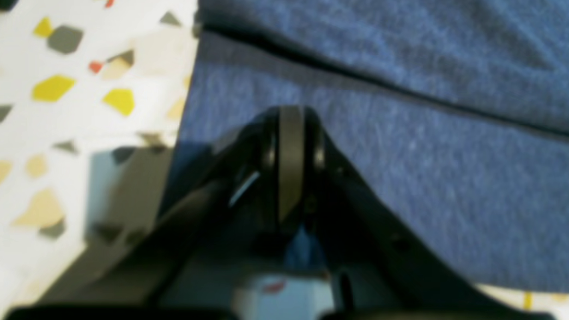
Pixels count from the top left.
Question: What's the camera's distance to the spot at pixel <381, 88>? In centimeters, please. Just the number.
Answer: 13.4

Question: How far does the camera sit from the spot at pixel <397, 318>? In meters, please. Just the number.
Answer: 0.040

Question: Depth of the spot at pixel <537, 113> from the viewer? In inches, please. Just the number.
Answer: 5.6

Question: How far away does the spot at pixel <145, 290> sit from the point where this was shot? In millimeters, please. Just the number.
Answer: 53

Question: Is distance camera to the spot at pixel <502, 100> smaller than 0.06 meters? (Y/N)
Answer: N.

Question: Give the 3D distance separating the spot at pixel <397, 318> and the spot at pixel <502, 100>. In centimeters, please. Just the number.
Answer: 14.5

